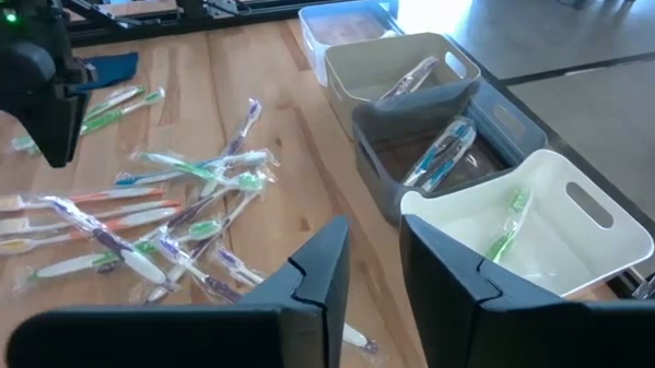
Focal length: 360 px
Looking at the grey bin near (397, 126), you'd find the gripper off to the left in this shot.
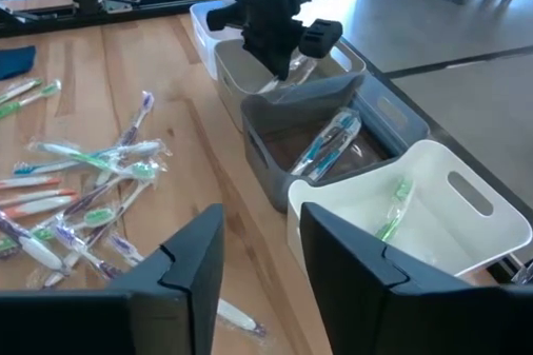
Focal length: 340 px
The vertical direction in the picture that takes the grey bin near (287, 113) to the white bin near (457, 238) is down.
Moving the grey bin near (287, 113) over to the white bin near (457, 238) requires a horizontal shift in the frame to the right.
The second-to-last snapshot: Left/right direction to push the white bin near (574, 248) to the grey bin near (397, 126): left.
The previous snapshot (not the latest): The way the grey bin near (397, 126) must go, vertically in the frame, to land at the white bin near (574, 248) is down.
